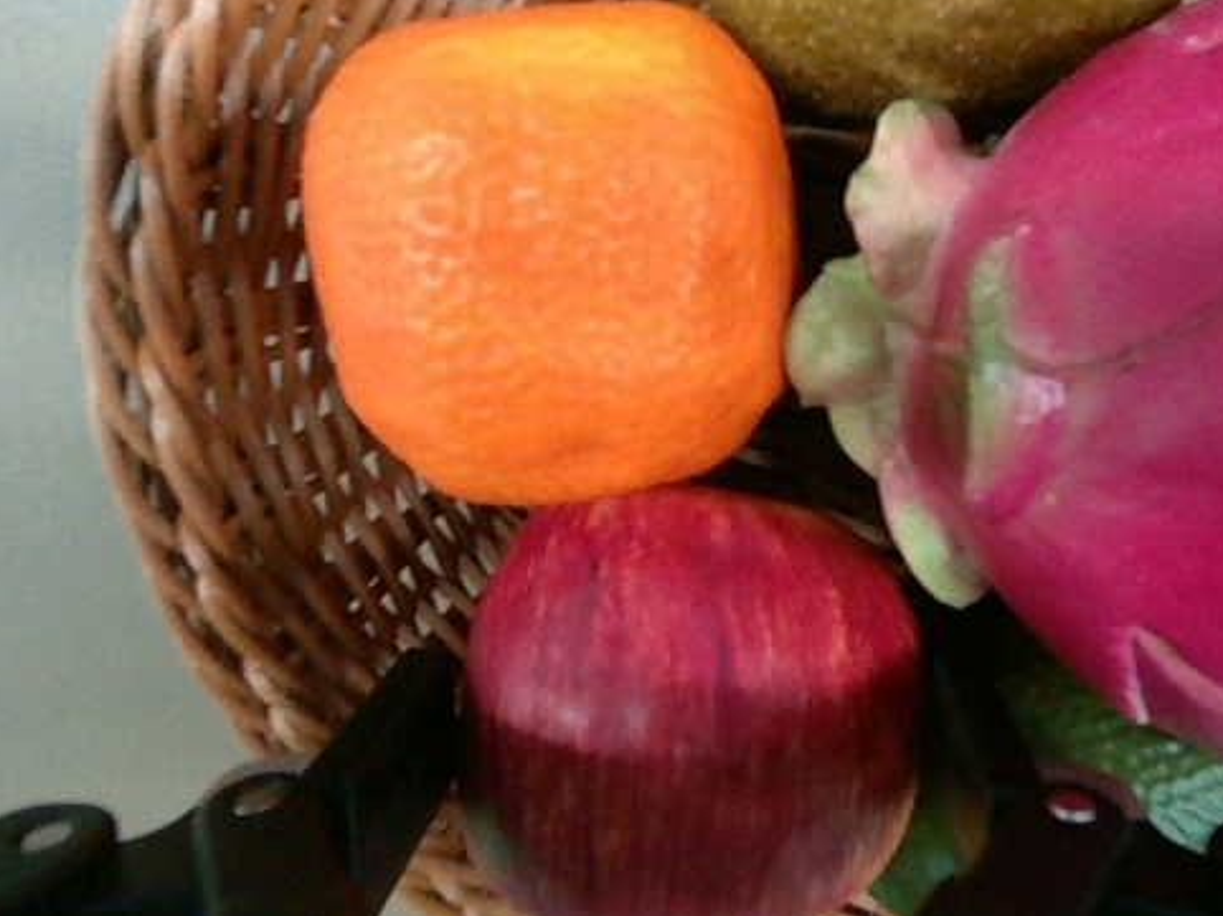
Which one is more distant from the lens: the orange fruit at pixel x=544, y=189 or the dragon fruit at pixel x=1188, y=369? Return JSON.
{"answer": "orange fruit"}
How wide is the orange fruit at pixel x=544, y=189 where the fingers would close on it (millimeters)? Return JSON.
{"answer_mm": 62}
What's the camera's distance to the red apple at pixel x=691, y=691 (millimeters)? Return JSON.
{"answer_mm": 123}
